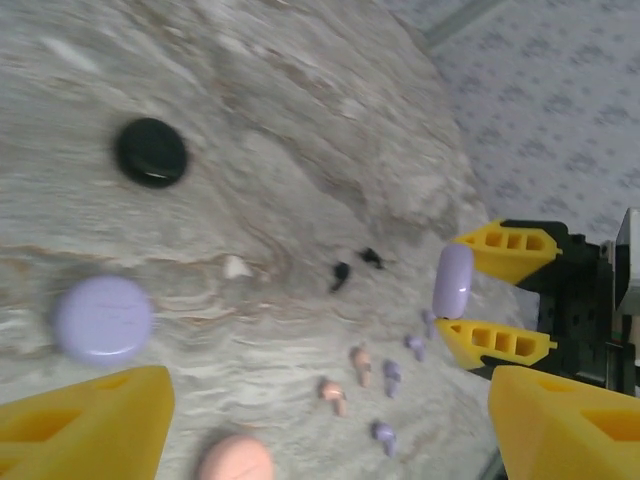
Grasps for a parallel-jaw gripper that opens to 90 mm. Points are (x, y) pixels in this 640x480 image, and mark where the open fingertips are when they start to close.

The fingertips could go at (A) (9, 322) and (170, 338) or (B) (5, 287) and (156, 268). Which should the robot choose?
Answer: A

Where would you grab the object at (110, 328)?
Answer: [[75, 263], [127, 380]]

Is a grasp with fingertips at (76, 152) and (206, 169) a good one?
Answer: Yes

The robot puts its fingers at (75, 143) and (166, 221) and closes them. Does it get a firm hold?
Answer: No

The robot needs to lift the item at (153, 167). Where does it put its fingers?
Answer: [[105, 119], [188, 194]]

